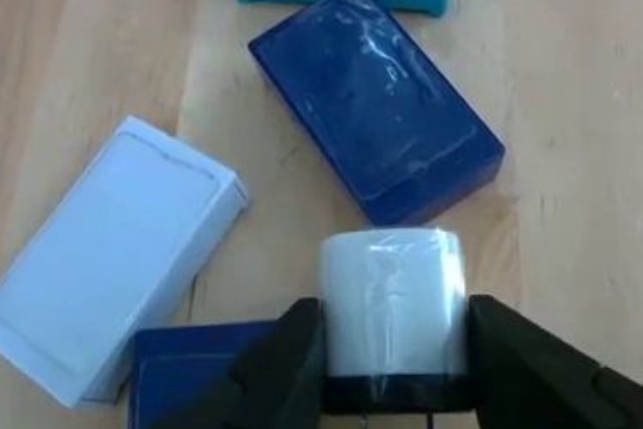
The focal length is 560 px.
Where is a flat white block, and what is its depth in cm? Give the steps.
Pixel: (106, 280)
Opposite edges: (28, 377), (198, 151)
Apparent span = sqrt((198 - 28)^2 + (377 - 151)^2) = 283 px
Physical span ≈ 6.2 cm
Distance from the camera = focal length * physical span / apparent span = 560 * 6.2 / 283 = 12.3 cm
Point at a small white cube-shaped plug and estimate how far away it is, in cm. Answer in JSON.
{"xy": [393, 307], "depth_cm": 9.7}
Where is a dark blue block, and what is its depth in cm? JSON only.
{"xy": [378, 102], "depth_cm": 12.9}
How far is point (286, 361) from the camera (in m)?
0.078
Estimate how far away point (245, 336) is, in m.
0.116
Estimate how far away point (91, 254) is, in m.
0.126
